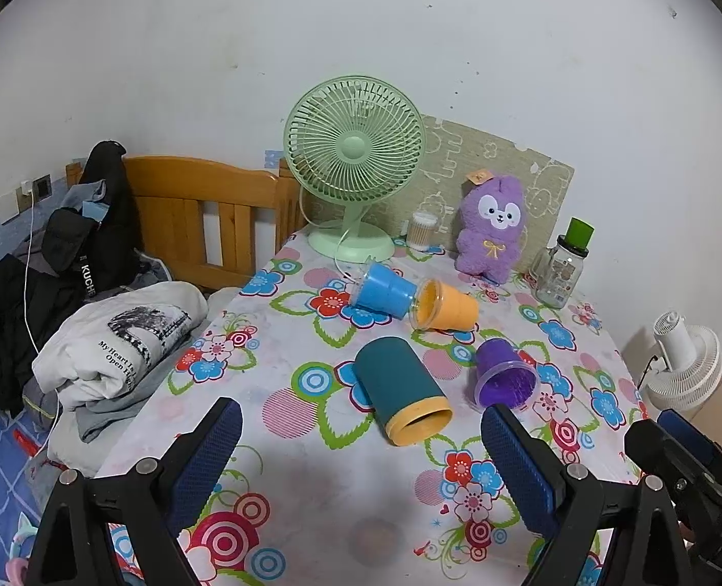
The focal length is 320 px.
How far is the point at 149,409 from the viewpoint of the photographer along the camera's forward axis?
0.255 meters

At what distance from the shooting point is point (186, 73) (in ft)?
1.833

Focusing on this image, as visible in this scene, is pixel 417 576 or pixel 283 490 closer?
pixel 417 576

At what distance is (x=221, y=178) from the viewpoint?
66.8 centimetres

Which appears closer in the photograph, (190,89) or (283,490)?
(283,490)

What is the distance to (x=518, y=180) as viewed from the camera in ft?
1.925

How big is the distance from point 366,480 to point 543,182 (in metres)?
0.668

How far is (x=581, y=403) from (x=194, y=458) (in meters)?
0.471

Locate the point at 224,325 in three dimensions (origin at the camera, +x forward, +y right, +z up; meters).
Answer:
(0.381, -0.178, -0.041)

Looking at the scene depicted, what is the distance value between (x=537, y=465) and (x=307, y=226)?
0.667 m

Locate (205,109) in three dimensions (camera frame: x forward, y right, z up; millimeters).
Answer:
(612, -381, 463)

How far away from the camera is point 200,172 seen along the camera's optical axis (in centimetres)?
66.6

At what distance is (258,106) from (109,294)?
609 mm

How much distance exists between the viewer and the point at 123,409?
14.62 inches

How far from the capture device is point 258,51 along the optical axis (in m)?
0.527

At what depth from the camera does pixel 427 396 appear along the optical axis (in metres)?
0.266

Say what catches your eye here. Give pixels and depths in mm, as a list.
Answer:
- teal cup (400, 391): 277 mm

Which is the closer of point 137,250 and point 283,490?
point 283,490
